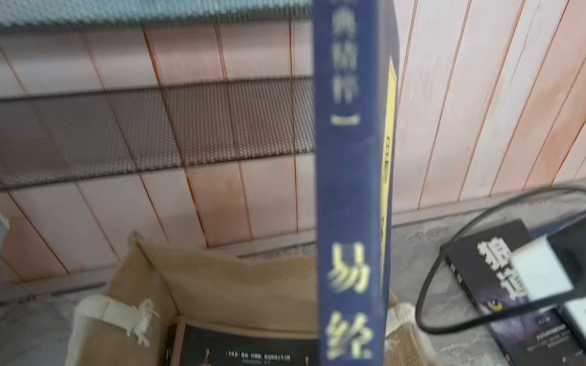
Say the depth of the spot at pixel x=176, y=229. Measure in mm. 554
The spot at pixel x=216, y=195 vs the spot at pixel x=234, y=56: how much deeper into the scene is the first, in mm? 108
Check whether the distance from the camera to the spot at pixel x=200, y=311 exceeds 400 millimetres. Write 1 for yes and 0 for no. 0
